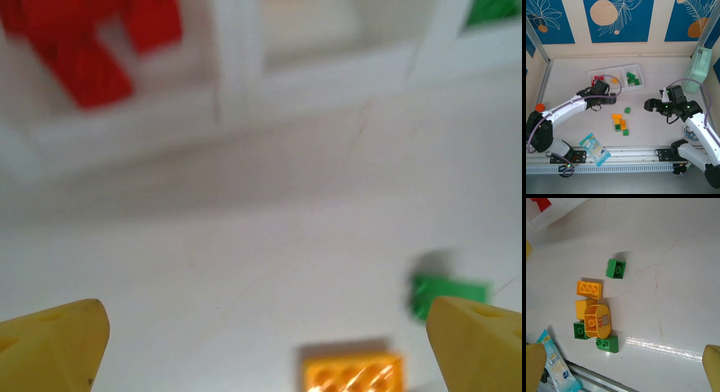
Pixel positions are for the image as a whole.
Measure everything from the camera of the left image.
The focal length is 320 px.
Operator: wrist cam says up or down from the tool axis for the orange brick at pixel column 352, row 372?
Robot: Down.
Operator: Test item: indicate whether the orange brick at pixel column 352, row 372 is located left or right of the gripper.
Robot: Right.
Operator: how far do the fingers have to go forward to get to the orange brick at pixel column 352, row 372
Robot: 5.9 cm.
